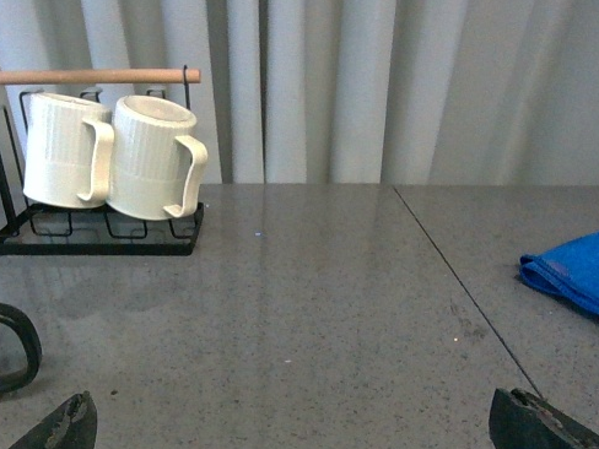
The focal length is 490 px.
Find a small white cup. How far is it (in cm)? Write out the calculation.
Position in the image: (70, 133)
Edge pixels: (64, 206), (73, 97)
Size in the image = sqrt((73 - 64)^2 + (206 - 97)^2) = 109 px
Actual size: about 10.3 cm
Distance from the camera = focal length * actual size / size in the image = 490 * 10.3 / 109 = 46.3 cm
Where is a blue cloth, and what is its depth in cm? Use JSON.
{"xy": [588, 269], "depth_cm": 43.6}
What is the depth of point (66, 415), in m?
0.088
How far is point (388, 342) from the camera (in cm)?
38.4
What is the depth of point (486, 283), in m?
0.465
